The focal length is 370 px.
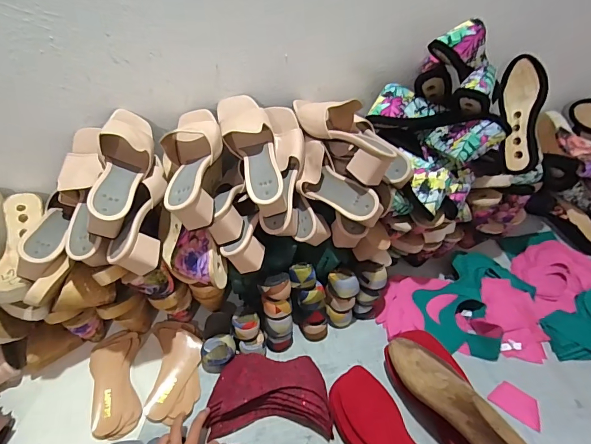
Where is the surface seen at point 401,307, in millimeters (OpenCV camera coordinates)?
(213, 174, 781)

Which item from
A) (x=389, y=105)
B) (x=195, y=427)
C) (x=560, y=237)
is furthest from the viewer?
(x=560, y=237)

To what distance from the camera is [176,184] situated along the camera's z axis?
0.555m

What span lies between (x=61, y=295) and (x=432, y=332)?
0.673 metres

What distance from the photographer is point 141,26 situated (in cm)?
54.6

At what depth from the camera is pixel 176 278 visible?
64.1 cm

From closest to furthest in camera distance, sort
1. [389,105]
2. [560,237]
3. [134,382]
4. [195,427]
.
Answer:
[195,427] → [134,382] → [389,105] → [560,237]

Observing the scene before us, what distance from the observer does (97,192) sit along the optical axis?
0.506 metres

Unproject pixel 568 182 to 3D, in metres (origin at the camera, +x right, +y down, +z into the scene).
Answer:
(0.593, -0.086, 0.873)

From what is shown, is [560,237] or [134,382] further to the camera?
[560,237]

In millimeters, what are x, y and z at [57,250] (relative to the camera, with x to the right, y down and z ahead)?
(-355, 43, 533)

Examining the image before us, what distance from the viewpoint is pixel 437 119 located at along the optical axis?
29.95 inches

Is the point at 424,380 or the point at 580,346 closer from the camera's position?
the point at 424,380

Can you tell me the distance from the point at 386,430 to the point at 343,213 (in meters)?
0.340

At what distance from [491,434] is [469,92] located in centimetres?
51.0

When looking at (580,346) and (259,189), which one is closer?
(259,189)

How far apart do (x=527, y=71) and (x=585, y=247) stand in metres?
0.435

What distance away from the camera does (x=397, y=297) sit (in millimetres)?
793

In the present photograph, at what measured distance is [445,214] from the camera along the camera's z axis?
732 millimetres

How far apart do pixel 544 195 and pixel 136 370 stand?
0.994 m

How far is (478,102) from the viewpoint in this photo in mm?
664

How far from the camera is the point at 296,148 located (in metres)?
0.645

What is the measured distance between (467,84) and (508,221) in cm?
34.2
